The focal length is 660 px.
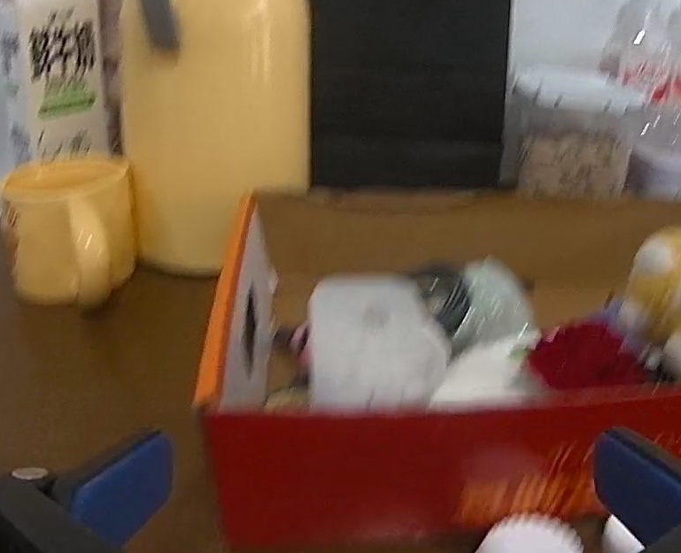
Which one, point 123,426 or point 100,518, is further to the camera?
point 123,426

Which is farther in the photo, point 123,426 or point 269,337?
point 269,337

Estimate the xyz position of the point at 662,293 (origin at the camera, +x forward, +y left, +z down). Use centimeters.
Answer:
(27.3, -14.4, 0.8)

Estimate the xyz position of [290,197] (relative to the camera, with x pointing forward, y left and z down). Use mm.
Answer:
(409, 31, -49)

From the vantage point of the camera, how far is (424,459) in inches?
8.47

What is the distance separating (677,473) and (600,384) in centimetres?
17.8

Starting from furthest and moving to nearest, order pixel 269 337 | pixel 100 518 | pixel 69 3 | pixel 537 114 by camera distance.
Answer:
pixel 537 114 → pixel 69 3 → pixel 269 337 → pixel 100 518

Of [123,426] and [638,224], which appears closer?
[123,426]

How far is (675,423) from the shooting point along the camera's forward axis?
0.218 metres

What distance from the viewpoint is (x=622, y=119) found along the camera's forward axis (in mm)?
528

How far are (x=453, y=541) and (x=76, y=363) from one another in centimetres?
23.5

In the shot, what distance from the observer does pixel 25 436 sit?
0.973 ft

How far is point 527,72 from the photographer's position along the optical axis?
59.2cm

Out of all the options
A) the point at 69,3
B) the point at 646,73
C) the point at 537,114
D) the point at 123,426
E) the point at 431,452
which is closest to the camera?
the point at 431,452

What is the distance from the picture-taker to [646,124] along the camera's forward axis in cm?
61.2

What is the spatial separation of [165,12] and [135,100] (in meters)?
0.078

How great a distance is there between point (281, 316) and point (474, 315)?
0.437 ft

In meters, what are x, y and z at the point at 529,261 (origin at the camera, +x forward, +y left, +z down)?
(0.438, -0.128, -0.010)

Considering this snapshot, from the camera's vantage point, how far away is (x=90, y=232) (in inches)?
14.81

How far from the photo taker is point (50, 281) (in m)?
0.413

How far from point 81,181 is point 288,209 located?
16.4 centimetres

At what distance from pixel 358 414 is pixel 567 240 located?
0.924 feet

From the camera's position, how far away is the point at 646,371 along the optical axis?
0.273 metres
